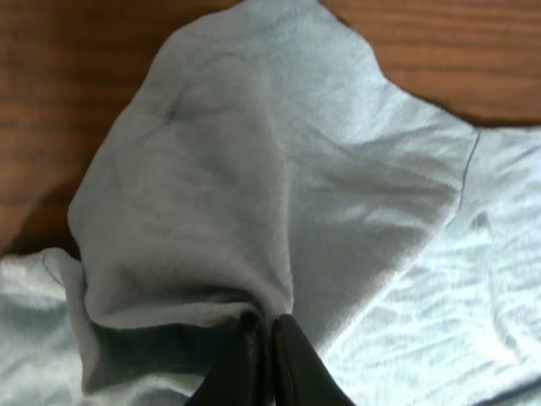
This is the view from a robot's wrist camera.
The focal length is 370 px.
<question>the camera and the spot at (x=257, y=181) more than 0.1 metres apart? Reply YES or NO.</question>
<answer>YES</answer>
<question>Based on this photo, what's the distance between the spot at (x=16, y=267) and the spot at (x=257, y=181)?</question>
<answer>Somewhere around 0.101 metres.</answer>
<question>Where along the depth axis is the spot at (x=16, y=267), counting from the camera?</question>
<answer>About 0.141 metres from the camera.</answer>
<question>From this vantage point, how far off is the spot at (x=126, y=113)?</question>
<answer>Depth: 0.143 metres.</answer>
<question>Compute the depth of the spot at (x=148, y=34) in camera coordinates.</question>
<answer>0.144 metres, roughly.</answer>
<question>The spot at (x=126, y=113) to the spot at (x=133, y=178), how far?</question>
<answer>My estimate is 0.027 metres.</answer>
